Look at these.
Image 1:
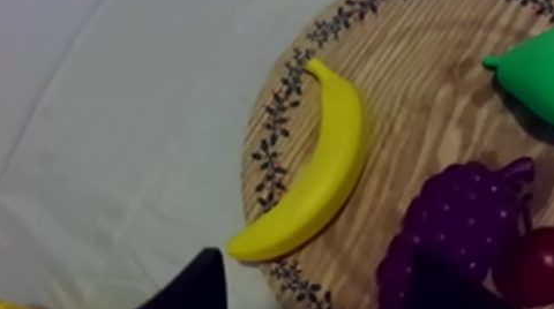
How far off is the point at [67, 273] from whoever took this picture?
40.5 centimetres
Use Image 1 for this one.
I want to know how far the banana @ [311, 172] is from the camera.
29.6 centimetres
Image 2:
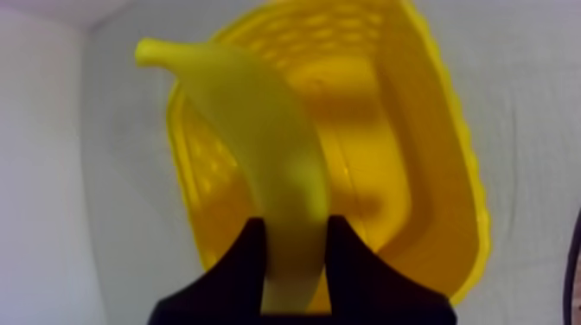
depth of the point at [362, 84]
28.6 centimetres
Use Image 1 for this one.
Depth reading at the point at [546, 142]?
27.9 centimetres
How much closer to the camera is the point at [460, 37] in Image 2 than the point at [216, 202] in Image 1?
8.8 centimetres
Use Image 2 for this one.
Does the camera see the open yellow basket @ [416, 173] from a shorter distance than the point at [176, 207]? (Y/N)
Y
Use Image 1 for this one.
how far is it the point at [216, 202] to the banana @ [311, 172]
9.9 centimetres
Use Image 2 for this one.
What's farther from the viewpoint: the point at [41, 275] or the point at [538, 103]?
the point at [41, 275]
